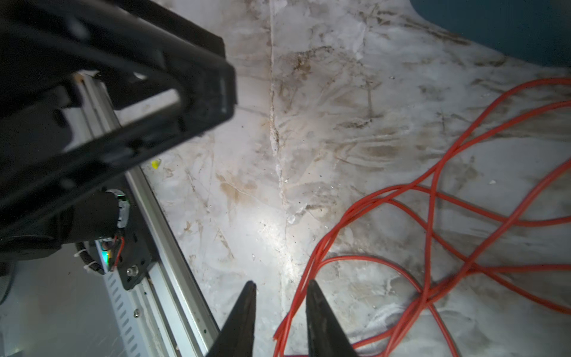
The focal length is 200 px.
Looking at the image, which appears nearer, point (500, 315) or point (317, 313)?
point (317, 313)

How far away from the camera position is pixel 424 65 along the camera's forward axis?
0.537 feet

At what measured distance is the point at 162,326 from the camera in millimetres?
248

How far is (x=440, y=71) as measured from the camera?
15.8 cm

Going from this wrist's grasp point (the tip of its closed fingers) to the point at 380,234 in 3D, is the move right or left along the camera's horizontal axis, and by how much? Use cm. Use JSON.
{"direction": "right", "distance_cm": 8.2}

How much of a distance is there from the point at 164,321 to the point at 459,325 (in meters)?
0.297

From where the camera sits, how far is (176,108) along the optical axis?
5.6 centimetres

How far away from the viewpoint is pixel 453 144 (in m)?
0.150

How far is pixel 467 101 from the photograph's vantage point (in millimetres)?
149

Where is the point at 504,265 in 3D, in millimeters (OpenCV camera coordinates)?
(147, 55, 132)

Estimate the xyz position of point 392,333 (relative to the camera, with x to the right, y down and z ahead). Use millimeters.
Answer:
(83, 109, 149)

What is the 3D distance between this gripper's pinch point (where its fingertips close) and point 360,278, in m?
0.101

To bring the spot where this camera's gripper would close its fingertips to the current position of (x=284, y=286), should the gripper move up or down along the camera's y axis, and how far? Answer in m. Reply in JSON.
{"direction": "down", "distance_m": 0.048}

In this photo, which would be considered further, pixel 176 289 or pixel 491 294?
pixel 176 289

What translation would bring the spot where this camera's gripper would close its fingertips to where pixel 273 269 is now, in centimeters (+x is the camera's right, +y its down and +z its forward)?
(-0.6, 3.5, 10.3)

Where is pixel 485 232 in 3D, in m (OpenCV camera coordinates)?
(0.140, 0.036, 0.137)

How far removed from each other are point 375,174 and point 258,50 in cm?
18.5

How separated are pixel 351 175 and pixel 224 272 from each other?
16.4 cm

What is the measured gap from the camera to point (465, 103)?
150mm

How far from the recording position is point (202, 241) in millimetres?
238

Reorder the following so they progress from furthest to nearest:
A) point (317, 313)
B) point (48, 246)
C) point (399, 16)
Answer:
point (48, 246) → point (399, 16) → point (317, 313)

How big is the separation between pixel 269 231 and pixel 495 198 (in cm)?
17.6

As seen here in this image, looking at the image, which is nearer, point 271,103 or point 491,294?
point 491,294

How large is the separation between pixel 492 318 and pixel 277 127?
0.697 feet

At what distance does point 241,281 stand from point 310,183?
0.120m

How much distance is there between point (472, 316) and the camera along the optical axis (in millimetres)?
135

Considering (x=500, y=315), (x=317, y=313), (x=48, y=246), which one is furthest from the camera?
(x=48, y=246)
